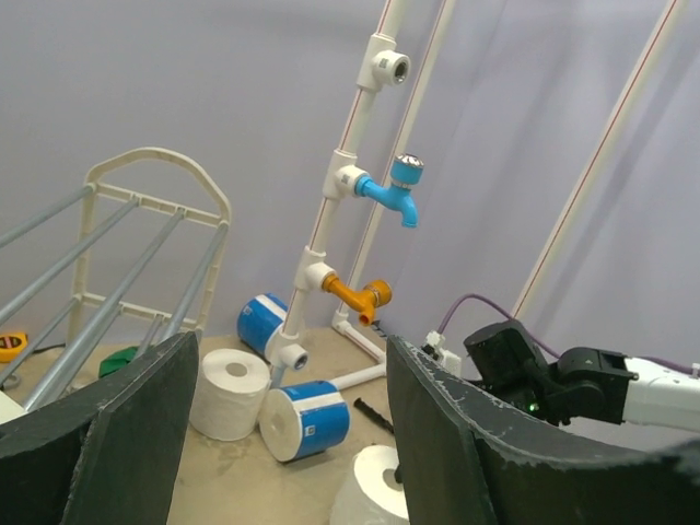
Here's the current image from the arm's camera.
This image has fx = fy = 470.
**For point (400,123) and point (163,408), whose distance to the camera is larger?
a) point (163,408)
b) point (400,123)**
b) point (400,123)

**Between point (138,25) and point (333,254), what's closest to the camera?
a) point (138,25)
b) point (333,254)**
a) point (138,25)

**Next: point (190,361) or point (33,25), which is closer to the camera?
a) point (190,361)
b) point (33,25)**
a) point (190,361)

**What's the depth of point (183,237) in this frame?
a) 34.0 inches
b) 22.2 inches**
a) 34.0 inches

